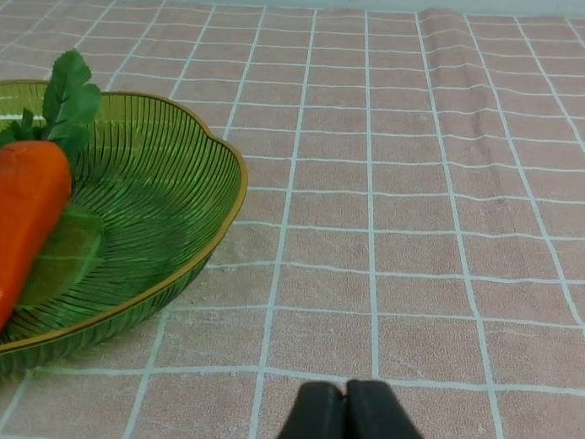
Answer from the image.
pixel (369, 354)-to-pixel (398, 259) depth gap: 6.1 centimetres.
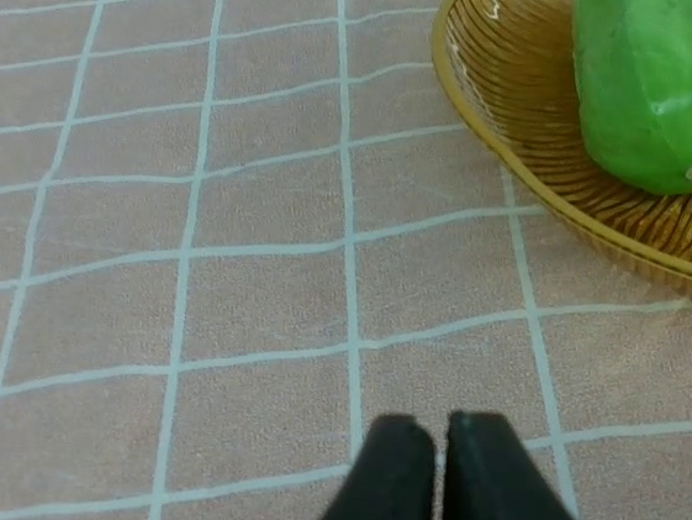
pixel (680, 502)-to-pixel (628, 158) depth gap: 4.9 centimetres.
